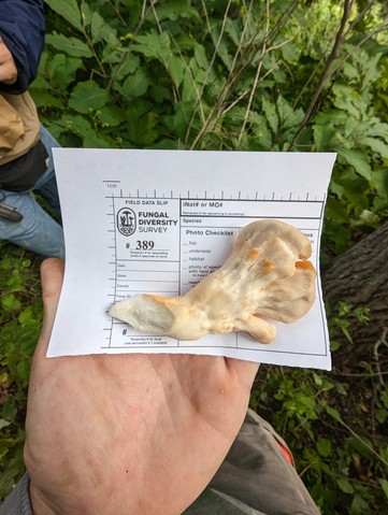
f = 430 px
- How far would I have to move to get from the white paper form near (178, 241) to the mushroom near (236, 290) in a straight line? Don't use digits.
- Four centimetres.
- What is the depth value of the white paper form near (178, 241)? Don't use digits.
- Twenty-two centimetres.
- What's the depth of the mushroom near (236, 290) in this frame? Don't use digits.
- Twenty-one centimetres.
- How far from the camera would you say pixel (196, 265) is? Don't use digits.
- Twenty-two centimetres.
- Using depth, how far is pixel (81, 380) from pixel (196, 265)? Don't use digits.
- Eight centimetres.
